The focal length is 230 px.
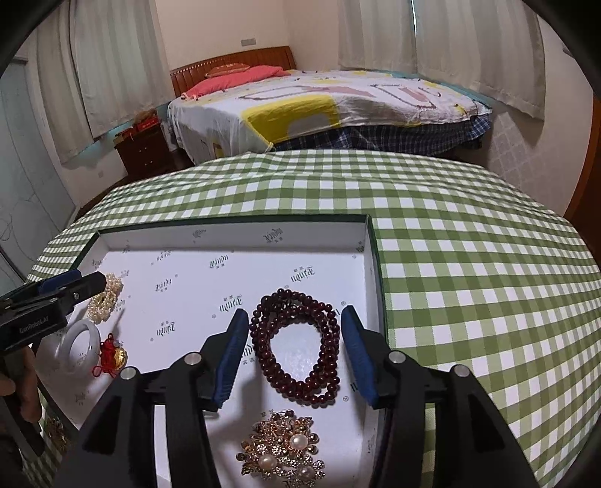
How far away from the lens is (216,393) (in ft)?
0.211

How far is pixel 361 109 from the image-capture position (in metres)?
0.462

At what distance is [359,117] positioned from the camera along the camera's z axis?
1.528 feet

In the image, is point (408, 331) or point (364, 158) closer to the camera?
point (408, 331)

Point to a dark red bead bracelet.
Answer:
(299, 347)

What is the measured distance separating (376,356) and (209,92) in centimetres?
202.2

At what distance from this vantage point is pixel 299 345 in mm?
138

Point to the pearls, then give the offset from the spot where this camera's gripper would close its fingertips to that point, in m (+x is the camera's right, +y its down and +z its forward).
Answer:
(107, 298), offset (-0.186, 0.005, 0.042)

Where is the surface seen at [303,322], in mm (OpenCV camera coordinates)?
(7, 43, 148)

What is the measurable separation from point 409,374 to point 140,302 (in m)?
0.213

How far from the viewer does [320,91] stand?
0.492 m

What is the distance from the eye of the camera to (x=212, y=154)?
642mm

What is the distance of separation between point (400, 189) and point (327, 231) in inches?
4.67

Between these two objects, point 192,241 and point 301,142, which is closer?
point 192,241

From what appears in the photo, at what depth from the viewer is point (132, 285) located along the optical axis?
192 mm

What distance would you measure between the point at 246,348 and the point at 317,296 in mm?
60

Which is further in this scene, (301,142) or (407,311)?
(301,142)

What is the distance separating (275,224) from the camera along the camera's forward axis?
0.180 meters

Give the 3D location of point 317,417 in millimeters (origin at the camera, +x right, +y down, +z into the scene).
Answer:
(14, 89, 105)
